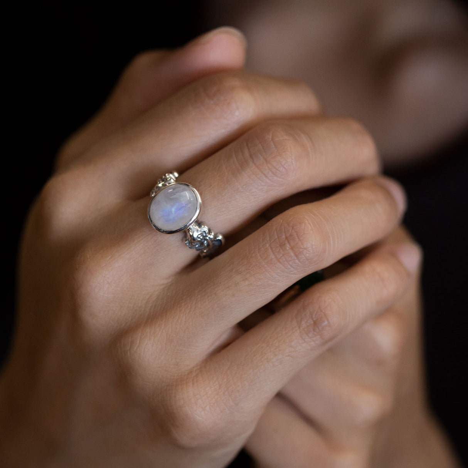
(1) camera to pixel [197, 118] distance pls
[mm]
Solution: ~163 mm
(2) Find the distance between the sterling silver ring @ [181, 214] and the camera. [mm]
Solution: ~152 mm
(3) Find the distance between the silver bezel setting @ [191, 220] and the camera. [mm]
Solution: ~151 mm
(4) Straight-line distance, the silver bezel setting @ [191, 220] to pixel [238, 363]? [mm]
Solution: ~34 mm
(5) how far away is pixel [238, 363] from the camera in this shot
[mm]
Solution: ~154 mm
